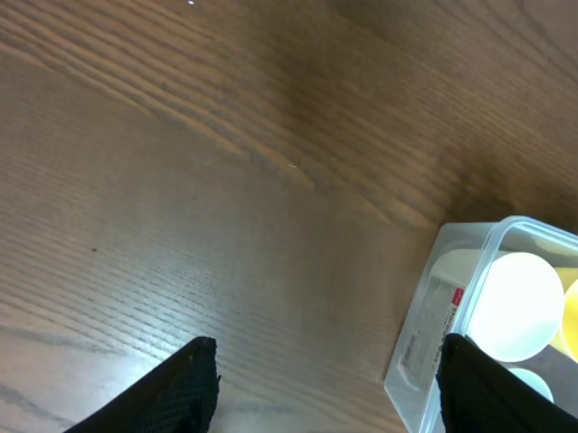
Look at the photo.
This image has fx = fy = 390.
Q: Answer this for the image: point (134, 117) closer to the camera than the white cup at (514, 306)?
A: no
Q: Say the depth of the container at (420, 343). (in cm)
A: 29.3 cm
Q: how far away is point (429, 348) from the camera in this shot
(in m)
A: 0.275 m
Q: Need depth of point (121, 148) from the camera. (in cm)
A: 30.9 cm
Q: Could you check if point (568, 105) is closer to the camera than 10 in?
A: no
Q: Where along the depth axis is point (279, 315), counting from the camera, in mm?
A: 331 mm
